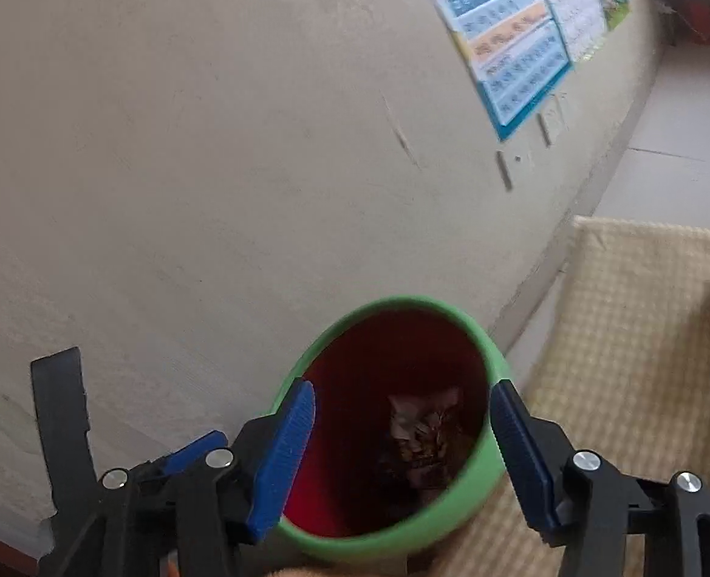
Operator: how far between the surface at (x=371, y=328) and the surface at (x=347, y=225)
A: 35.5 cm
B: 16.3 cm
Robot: B
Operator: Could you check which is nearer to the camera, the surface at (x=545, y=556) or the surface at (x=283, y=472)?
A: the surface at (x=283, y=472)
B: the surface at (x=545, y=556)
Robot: A
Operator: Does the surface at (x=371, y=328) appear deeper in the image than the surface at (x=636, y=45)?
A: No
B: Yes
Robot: A
